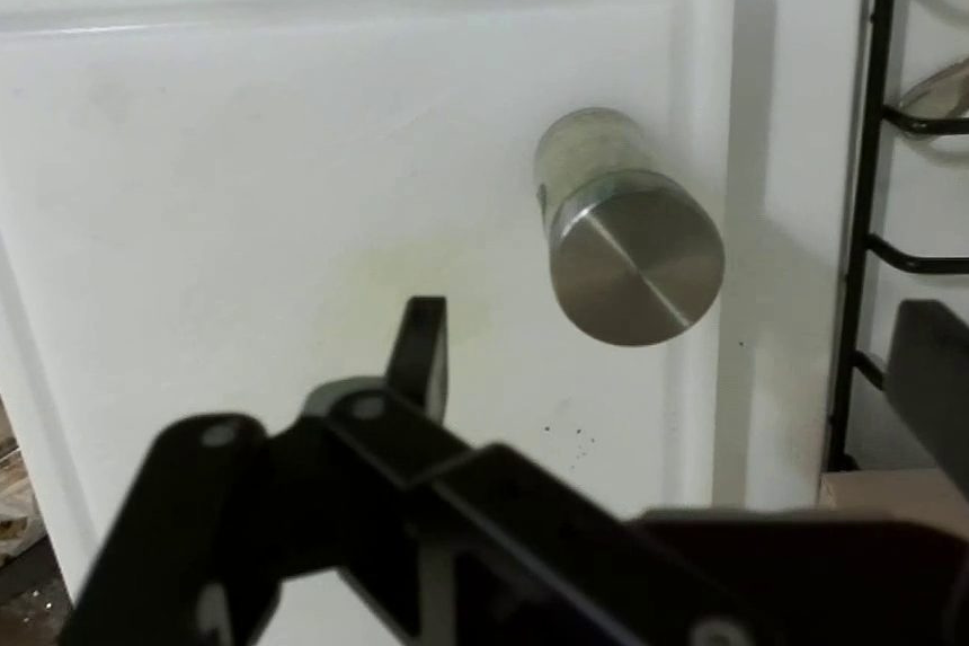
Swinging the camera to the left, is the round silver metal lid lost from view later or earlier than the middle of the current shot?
Earlier.
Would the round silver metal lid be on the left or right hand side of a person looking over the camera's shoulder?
Right.
